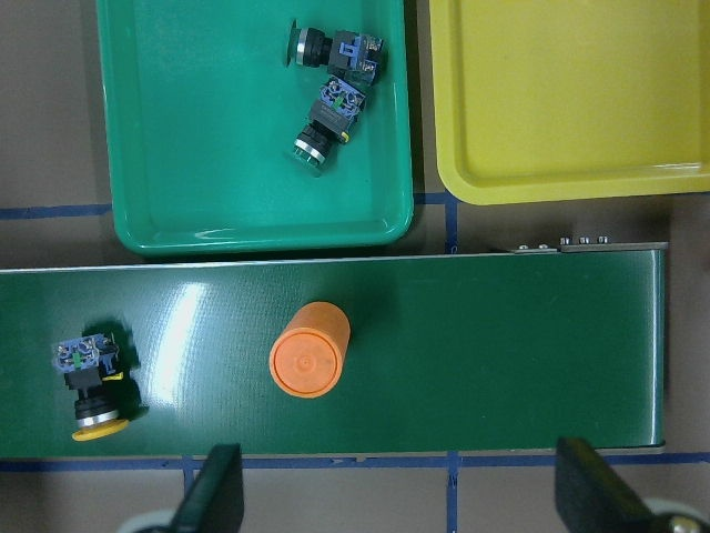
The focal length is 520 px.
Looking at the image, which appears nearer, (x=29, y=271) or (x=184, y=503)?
(x=184, y=503)

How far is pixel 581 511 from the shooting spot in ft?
0.422

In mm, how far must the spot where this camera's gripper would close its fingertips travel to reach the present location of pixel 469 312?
237

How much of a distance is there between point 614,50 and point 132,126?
0.412 metres

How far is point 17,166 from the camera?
0.460 meters

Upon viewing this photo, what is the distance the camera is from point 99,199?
1.509ft

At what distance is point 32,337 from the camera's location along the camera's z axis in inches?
15.71

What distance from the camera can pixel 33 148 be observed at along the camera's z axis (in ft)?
1.502

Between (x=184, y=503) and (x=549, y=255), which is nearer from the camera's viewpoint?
(x=184, y=503)

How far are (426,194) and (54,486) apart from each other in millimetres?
441

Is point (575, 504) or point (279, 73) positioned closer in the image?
point (575, 504)

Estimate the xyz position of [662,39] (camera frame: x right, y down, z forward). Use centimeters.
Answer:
(25.5, -19.0, 42.8)

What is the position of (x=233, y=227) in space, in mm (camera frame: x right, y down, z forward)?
(-109, -35, 456)

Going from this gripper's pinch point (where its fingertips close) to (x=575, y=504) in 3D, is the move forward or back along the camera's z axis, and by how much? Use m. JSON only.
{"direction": "back", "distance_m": 0.028}

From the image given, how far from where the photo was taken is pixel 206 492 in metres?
0.118

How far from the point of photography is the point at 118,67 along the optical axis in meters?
0.430

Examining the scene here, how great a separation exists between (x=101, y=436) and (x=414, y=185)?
0.326m

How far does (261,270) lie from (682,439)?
0.400 m

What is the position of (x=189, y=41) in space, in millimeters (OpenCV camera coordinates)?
(-144, -193, 443)

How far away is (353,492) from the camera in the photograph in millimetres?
475

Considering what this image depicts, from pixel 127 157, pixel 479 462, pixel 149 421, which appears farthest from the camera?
pixel 479 462

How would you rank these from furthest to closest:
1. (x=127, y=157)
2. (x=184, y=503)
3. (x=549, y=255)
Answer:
(x=127, y=157) → (x=549, y=255) → (x=184, y=503)

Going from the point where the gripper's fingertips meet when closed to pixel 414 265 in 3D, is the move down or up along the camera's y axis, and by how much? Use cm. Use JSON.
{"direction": "up", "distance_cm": 5.8}

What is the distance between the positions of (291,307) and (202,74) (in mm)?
219

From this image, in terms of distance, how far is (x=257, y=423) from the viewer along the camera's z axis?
40.0 centimetres

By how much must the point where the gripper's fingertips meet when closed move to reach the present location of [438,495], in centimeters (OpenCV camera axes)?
(6.3, 15.2, 31.1)

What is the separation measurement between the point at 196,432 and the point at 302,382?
0.517 ft
